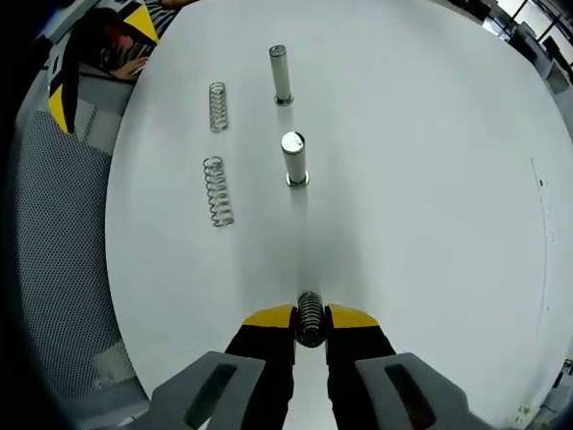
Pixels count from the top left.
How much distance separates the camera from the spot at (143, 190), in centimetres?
about 16.3 centimetres
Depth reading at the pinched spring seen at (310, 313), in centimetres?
about 10.9 centimetres
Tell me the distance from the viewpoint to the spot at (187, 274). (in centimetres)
about 14.7 centimetres
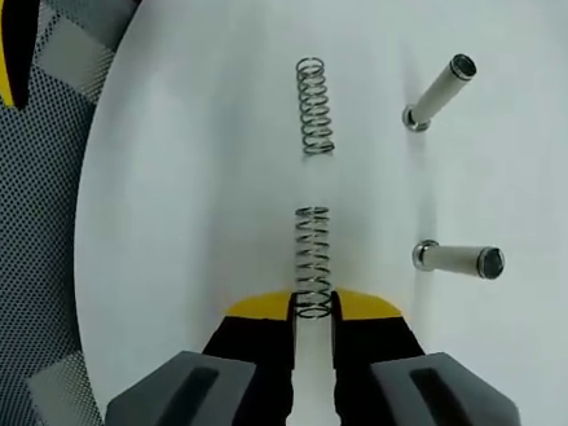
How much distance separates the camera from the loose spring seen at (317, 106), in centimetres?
about 14.1 centimetres
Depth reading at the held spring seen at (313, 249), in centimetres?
about 13.6 centimetres
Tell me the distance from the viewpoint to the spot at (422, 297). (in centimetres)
about 13.0 centimetres
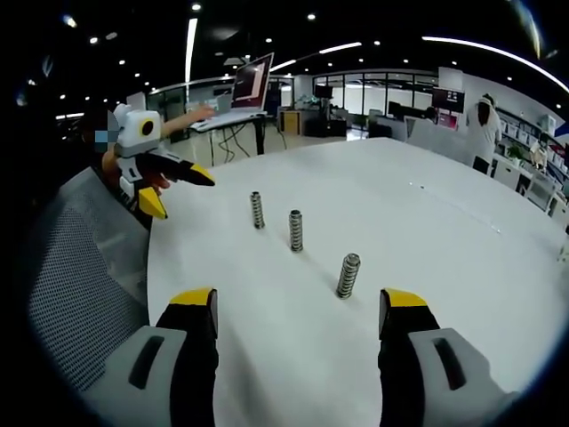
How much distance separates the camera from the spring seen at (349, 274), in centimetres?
about 16.3 centimetres
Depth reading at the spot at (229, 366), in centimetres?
about 11.6 centimetres
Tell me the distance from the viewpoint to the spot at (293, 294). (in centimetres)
about 18.9 centimetres
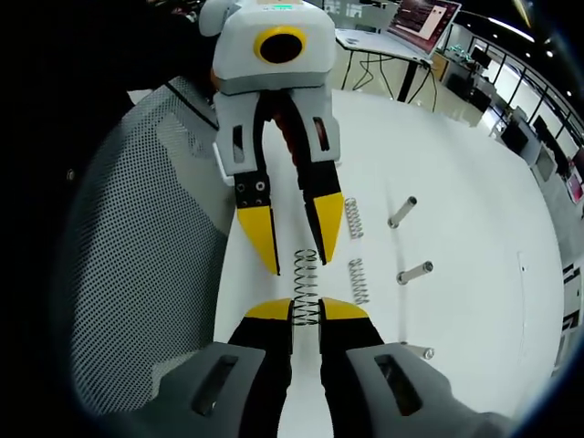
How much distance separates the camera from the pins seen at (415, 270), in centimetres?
about 17.2 centimetres
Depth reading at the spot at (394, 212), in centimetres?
about 25.2 centimetres
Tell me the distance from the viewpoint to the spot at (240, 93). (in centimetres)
about 10.9 centimetres
